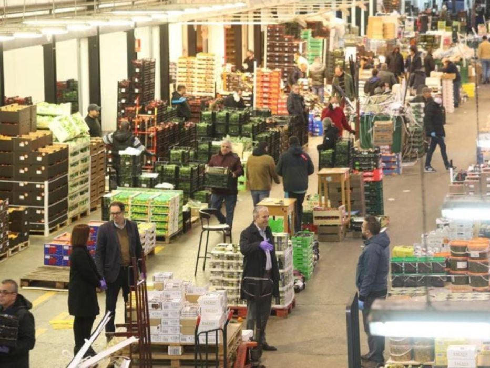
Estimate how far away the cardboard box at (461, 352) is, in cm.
1168.8
